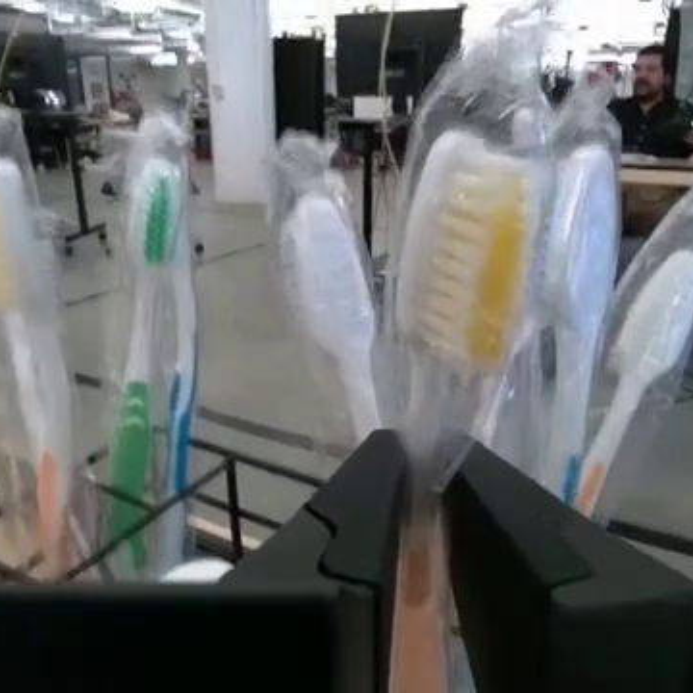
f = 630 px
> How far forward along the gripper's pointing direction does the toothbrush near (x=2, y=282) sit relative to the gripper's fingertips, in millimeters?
about 28 millimeters
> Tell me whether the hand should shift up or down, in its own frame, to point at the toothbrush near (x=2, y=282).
up
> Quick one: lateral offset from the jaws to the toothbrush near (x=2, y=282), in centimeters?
8.4 centimeters left
